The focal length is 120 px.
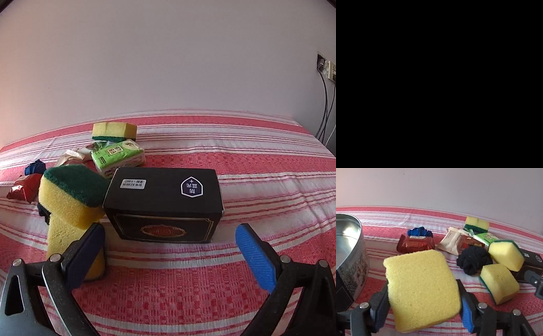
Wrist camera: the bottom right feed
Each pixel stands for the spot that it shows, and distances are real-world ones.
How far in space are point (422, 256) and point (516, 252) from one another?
15.4 cm

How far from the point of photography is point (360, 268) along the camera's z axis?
0.499 ft

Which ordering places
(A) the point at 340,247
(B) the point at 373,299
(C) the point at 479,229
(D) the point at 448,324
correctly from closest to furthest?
(B) the point at 373,299
(D) the point at 448,324
(A) the point at 340,247
(C) the point at 479,229

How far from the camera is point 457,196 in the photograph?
45.9cm

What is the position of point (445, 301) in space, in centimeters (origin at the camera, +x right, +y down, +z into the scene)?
(0.5, 3.9, 9.2)

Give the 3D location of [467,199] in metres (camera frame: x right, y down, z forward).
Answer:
(0.123, -0.216, 0.472)

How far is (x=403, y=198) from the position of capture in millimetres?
449

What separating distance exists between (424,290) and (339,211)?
536 mm

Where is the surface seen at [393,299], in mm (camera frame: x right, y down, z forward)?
(-35, 38, 87)

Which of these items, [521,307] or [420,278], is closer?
[420,278]

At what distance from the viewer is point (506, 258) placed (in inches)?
7.52

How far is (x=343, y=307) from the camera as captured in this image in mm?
114

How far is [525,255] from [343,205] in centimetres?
69.1

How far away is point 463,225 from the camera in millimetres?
406

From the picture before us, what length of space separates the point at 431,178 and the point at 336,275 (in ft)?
1.453

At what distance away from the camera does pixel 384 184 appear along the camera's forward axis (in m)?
0.398

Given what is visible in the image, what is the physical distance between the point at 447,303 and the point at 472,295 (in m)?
0.021

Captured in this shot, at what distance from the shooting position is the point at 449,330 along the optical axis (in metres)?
0.140

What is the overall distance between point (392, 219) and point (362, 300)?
0.285m

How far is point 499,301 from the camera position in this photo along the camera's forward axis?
16.9 cm

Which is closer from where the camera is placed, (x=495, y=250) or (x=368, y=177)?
(x=495, y=250)

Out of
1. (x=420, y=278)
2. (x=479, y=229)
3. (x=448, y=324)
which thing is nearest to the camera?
(x=420, y=278)

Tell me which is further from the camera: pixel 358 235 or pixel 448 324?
pixel 358 235
